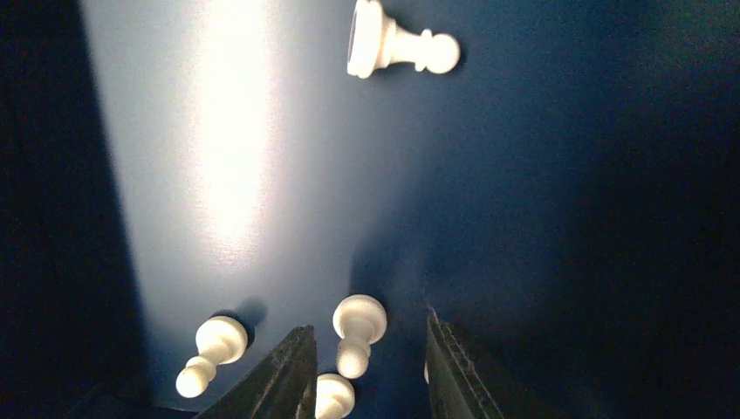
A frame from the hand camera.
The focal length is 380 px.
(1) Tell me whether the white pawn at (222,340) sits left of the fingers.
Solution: Yes.
